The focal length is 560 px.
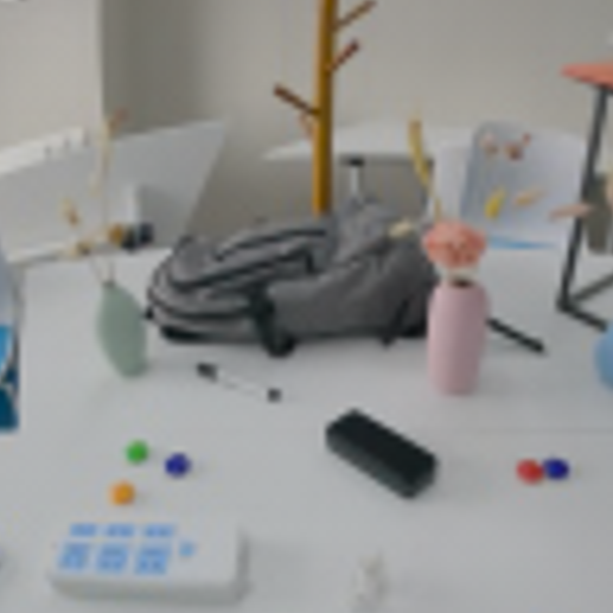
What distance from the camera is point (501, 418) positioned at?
0.686 m

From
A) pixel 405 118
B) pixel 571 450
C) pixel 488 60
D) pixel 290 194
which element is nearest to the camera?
pixel 571 450

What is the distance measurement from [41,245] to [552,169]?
5.348ft

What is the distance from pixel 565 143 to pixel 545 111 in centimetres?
116.6

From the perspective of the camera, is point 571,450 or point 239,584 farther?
point 571,450

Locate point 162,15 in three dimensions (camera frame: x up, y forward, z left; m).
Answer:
(1.595, 2.593, 0.838)

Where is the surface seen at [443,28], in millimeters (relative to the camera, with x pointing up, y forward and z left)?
(1428, 2481, -576)

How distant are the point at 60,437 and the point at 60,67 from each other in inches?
92.11

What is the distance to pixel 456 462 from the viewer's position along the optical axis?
619mm

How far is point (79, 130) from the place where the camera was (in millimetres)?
2051

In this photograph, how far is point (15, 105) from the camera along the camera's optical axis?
2.444 metres

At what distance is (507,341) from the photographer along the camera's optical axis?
861 mm

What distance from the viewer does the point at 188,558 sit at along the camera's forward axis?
19.09 inches

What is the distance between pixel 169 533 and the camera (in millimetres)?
515

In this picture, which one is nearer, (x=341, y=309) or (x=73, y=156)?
(x=341, y=309)

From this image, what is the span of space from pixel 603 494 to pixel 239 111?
267.8 cm

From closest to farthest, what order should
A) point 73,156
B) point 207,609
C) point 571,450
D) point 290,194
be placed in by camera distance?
1. point 207,609
2. point 571,450
3. point 73,156
4. point 290,194

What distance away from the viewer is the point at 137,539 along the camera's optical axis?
0.509m

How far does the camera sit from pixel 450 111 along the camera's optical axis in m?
2.675

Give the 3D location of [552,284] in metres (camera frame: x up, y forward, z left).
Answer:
(0.062, 1.061, -0.489)

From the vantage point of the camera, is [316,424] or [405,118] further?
[405,118]

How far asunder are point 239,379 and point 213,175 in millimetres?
2396

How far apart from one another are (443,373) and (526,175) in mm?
1149
